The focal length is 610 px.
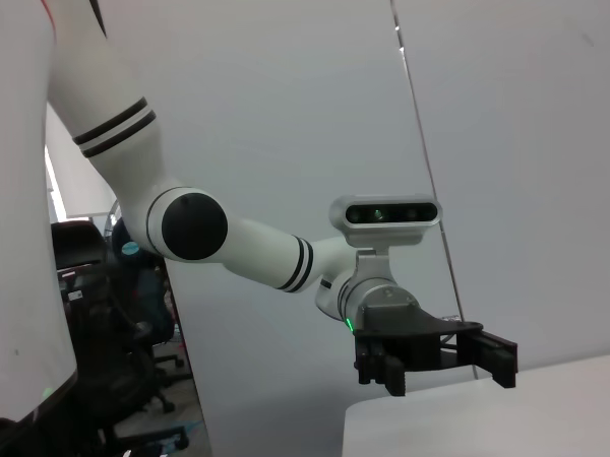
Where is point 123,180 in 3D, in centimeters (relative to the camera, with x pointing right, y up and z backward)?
(-15.1, 4.0, -51.6)

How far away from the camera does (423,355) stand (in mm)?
468

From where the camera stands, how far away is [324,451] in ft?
2.866

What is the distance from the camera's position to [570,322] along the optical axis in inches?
32.50

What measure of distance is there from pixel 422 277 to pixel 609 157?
284 millimetres

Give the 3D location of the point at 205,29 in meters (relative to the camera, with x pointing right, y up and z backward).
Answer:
(-0.133, 0.268, -0.833)

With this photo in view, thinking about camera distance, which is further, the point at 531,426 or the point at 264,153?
the point at 264,153

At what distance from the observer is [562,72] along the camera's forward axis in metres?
0.796

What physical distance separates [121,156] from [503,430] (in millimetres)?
487

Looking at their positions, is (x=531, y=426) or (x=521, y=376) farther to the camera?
(x=521, y=376)

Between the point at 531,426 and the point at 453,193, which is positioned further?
the point at 453,193

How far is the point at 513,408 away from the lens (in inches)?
28.31

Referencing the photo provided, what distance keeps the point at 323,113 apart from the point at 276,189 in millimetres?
122

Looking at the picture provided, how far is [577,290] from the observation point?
0.819m

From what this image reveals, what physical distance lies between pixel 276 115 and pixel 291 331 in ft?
0.988

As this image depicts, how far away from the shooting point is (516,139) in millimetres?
808

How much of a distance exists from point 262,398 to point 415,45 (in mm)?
528

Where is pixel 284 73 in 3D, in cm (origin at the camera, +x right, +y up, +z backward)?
(-2.8, 20.9, -82.8)

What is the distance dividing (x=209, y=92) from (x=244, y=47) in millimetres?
77

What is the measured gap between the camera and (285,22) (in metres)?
0.823

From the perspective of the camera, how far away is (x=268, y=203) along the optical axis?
847mm
